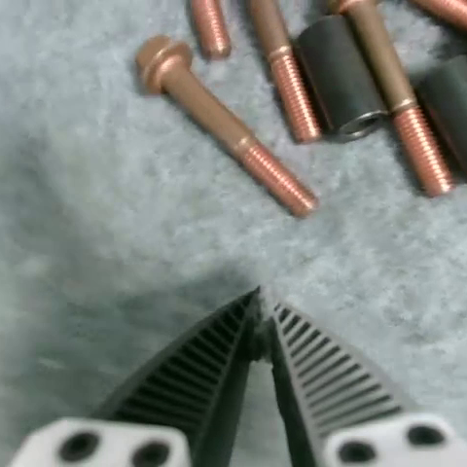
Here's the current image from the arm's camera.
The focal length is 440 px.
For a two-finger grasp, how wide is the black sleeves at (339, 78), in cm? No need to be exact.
2 centimeters.
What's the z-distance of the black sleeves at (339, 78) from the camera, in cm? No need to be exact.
13 centimeters.
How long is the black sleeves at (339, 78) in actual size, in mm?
35 millimeters.
